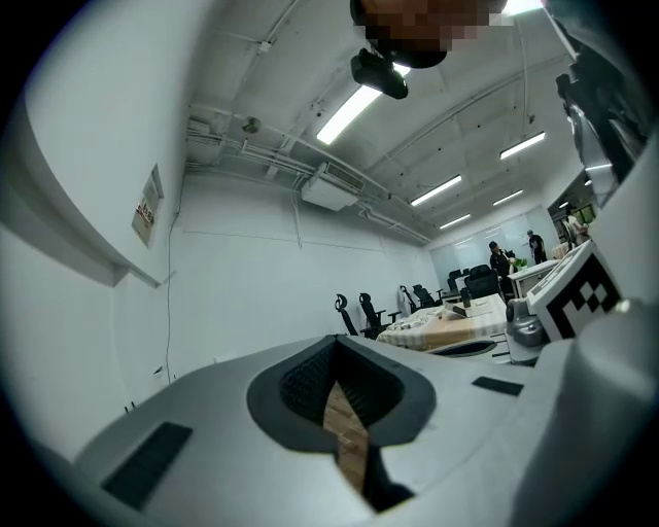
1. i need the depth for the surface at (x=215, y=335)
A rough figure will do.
The camera is 129 centimeters from the surface at (x=215, y=335).
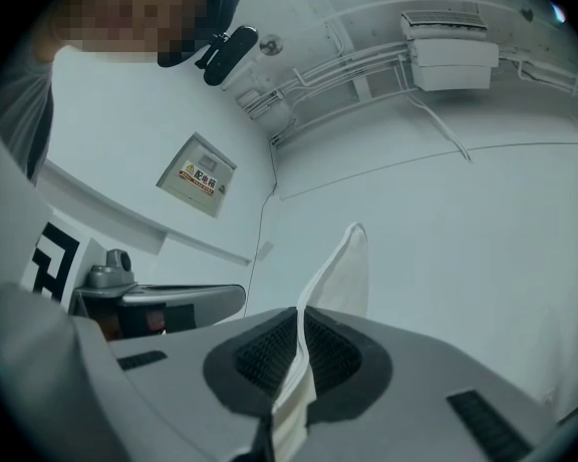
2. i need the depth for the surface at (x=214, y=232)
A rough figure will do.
The camera is 96 centimeters from the surface at (x=214, y=232).
